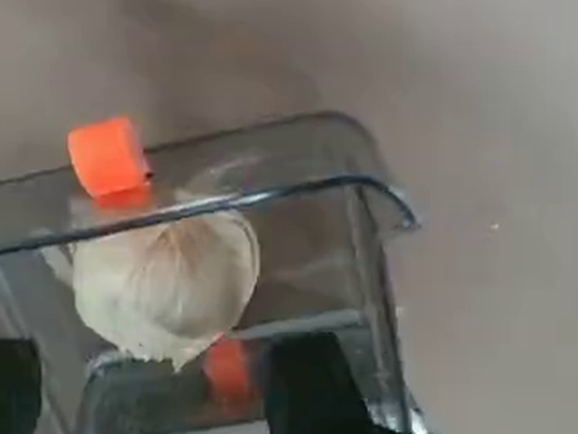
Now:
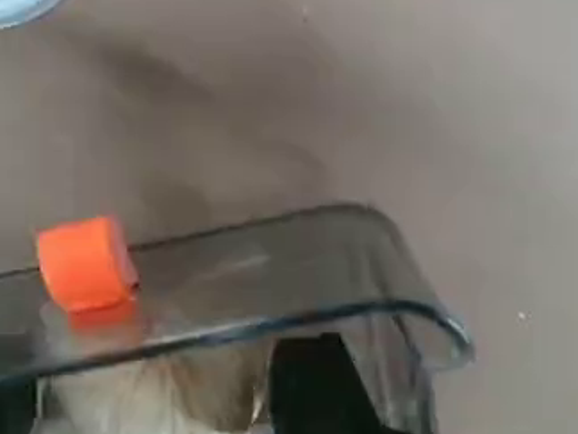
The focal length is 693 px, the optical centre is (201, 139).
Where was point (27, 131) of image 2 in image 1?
[56, 60]
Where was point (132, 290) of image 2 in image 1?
[147, 177]
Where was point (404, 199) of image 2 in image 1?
[386, 118]
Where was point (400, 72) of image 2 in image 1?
[382, 4]
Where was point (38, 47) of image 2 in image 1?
out of view
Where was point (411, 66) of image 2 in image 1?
out of view
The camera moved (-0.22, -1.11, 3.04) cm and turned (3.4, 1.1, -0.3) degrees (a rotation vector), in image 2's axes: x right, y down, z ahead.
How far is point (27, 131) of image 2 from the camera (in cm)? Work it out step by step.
Match in image 1: (56, 60)
Lens distortion: small
Corrected for the turn = (56, 60) rotated by (-3.4, -1.1, 0.3) degrees = (43, 100)
Disparity in y = 100 - 131 = -31 px
Pixels from centre = 100 - 139 = -39 px
Depth = (focal length * move down - pixels from centre * move ahead) / disparity = (693 * (-1.11) - (-39) * 3.04) / (-31) = (-769.23 - (-118.56)) / (-31) = -650.67 / (-31) = 21.0 cm
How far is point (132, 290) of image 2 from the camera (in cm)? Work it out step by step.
Match in image 1: (147, 177)
Lens distortion: small
Corrected for the turn = (147, 177) rotated by (-3.4, -1.1, 0.3) degrees = (133, 218)
Disparity in y = 218 - 290 = -72 px
Pixels from centre = 218 - 139 = 79 px
Depth = (focal length * move down - pixels from centre * move ahead) / disparity = (693 * (-1.11) - 79 * 3.04) / (-72) = (-769.23 - 240.16) / (-72) = -1009.39 / (-72) = 14.0 cm
